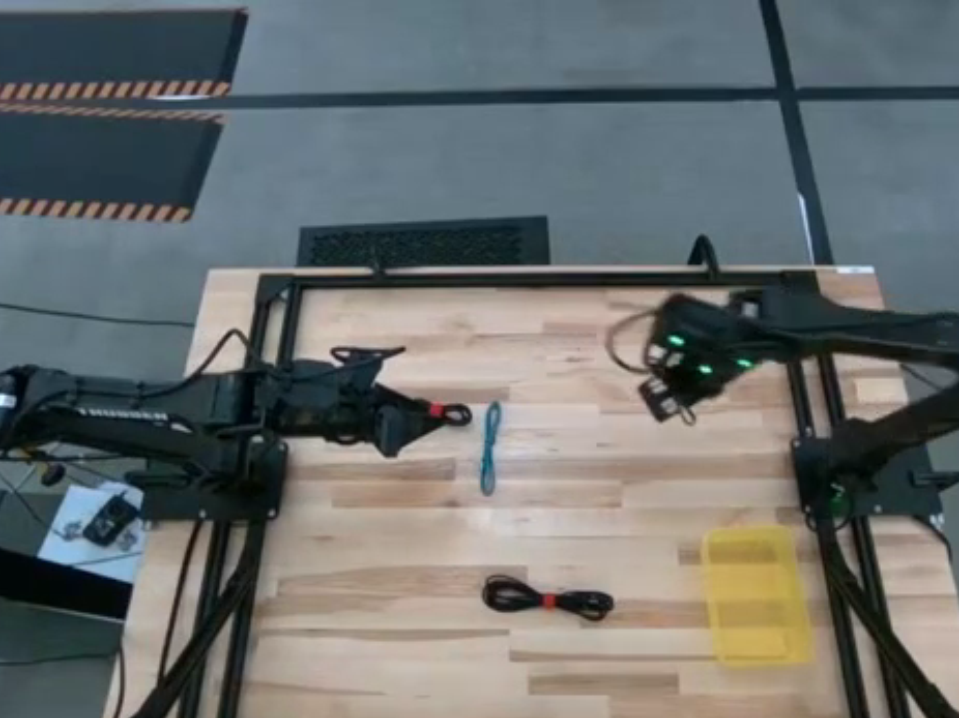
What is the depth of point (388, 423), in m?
0.756
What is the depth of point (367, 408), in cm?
81.2
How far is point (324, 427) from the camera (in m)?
0.791
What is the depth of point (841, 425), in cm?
91.5
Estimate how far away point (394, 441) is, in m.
0.765
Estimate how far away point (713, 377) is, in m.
0.798
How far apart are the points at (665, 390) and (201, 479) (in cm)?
63.4
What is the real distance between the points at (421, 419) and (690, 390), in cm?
34.3
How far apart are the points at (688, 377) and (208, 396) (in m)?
0.570
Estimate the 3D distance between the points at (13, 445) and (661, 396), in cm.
74.4
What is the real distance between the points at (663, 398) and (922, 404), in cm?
30.9
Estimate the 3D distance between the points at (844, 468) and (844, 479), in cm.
1.7
